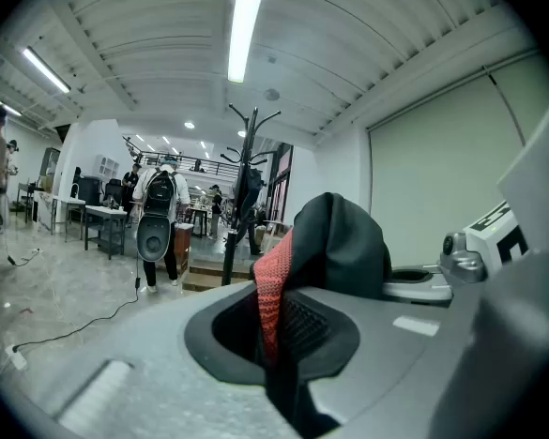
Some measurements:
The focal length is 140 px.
[INFO] the point at (226, 112) depth: 2.09 m
[INFO] the point at (303, 193) z distance from camera: 3.05 m
[INFO] farther object (the point at (211, 123) | the point at (373, 206)): The point at (211, 123)
[INFO] extra camera distance the point at (258, 249) compared to the point at (281, 266): 2.79 m
